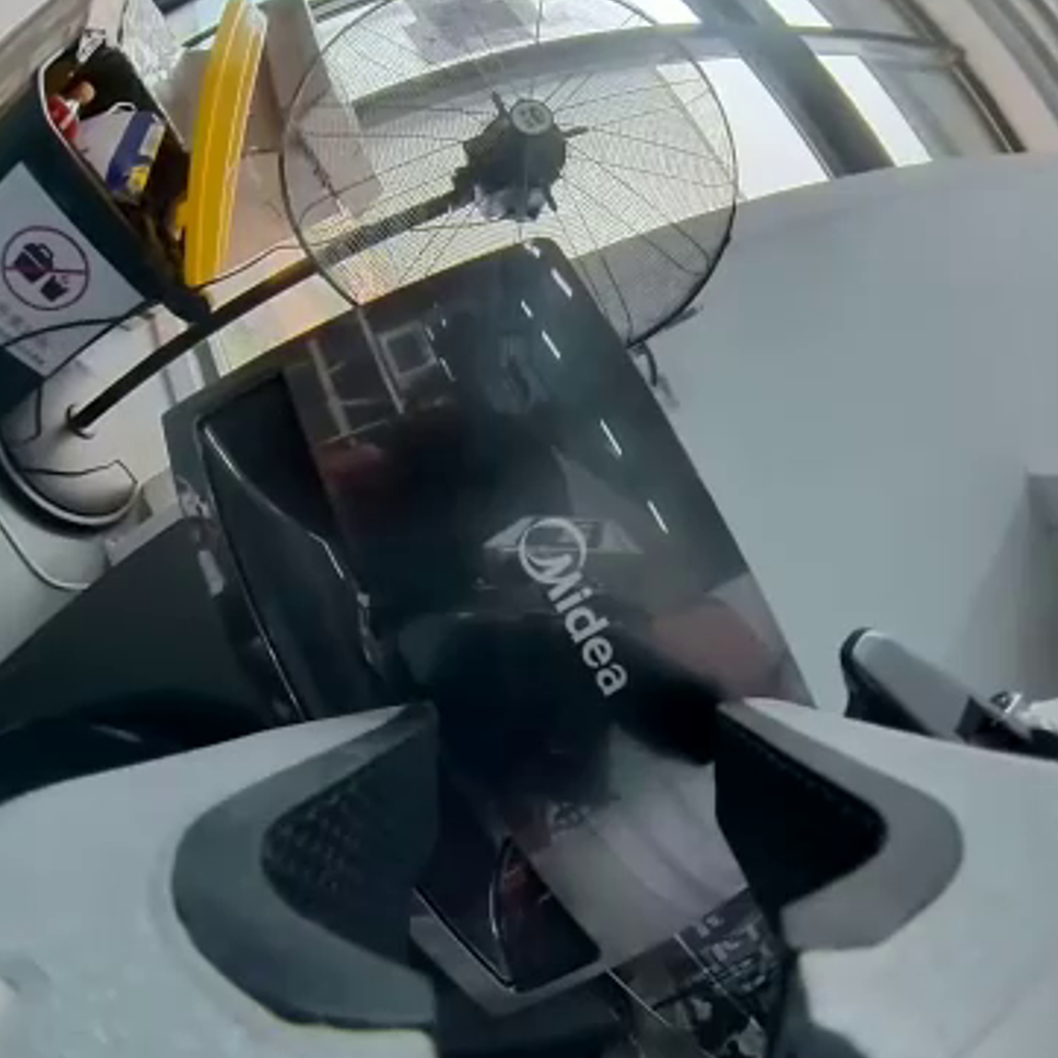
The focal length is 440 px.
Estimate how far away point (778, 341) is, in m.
1.050
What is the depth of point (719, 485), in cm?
101.7
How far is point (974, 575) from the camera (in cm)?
116.2
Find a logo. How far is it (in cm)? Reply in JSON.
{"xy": [555, 549], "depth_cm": 10.0}
